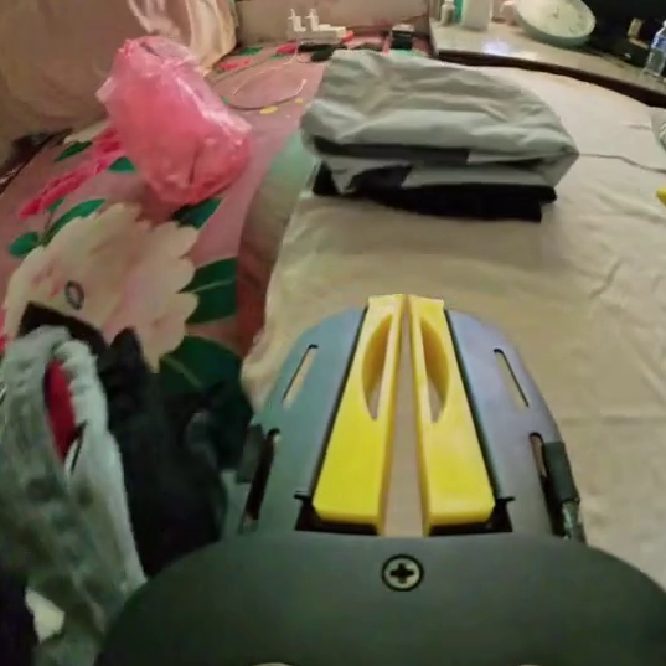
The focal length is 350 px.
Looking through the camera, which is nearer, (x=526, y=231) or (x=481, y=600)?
(x=481, y=600)

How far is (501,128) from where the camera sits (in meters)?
0.356

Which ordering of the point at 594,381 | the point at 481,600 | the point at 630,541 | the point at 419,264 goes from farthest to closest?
the point at 419,264, the point at 594,381, the point at 630,541, the point at 481,600

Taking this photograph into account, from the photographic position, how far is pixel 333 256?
443 millimetres

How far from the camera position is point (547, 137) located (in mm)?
334

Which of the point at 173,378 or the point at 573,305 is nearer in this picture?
the point at 573,305

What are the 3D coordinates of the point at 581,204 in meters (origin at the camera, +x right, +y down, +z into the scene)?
(0.394, -0.207, 0.440)

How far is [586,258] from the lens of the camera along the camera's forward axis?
1.261 ft

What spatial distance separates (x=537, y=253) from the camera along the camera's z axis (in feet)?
1.312

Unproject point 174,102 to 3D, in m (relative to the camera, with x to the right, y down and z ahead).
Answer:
(-0.374, -0.483, 0.632)

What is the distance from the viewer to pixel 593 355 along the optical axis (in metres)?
0.316

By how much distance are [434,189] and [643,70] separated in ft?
4.478

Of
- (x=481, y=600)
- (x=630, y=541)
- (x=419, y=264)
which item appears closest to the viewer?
(x=481, y=600)

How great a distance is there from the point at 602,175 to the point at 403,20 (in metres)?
1.478

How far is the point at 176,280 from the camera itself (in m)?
0.609

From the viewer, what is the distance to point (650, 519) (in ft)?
0.712

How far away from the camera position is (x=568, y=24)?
2.677 ft

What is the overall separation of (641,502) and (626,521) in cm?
2.6

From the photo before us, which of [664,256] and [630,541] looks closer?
[630,541]

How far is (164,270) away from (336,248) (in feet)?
1.238

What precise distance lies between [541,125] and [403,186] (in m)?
0.209

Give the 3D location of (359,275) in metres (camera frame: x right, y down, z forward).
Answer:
(0.031, -0.069, 0.420)

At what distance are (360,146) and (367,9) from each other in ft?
5.207
